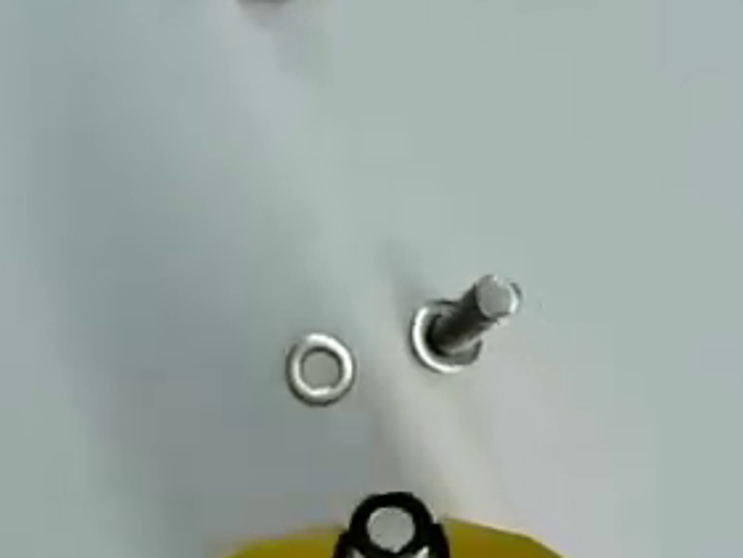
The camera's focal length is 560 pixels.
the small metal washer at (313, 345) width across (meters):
0.018
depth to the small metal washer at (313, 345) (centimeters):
15.4
